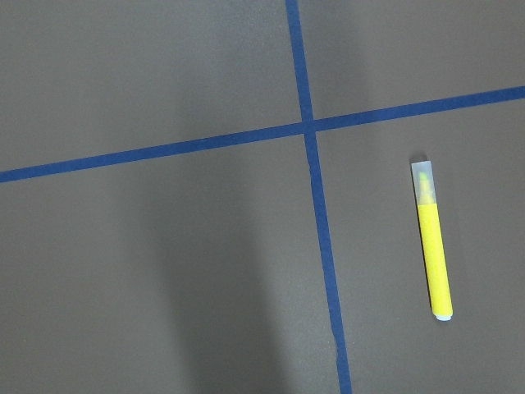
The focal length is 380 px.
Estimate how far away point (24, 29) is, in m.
0.345
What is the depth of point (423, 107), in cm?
31.8
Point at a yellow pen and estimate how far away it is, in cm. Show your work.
Location: (422, 170)
Edges: (420, 161), (443, 320)
Span in pixels = √((443 - 420)² + (320 - 161)²) = 161 px
Real span ≈ 13.3 cm
Depth = focal length · real span / span in pixels = 380 · 13.3 / 161 = 31.4 cm
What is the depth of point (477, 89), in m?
0.315
